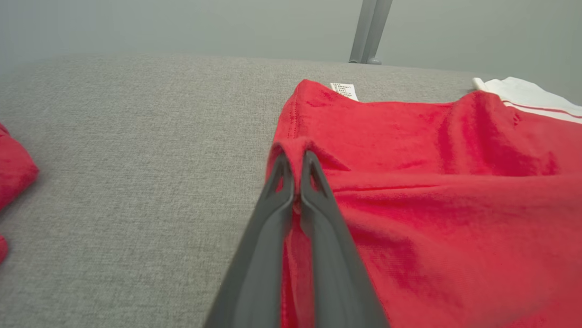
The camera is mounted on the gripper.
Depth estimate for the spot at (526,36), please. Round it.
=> 61 centimetres.
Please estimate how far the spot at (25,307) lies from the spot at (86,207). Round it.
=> 5 centimetres.
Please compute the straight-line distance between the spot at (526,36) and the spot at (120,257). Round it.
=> 91 centimetres.
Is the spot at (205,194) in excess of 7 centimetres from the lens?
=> Yes.
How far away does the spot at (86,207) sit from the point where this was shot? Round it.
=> 15 centimetres.
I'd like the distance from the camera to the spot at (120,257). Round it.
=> 13 centimetres.
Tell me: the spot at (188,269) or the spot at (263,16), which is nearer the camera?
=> The spot at (188,269).
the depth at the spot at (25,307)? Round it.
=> 12 centimetres.
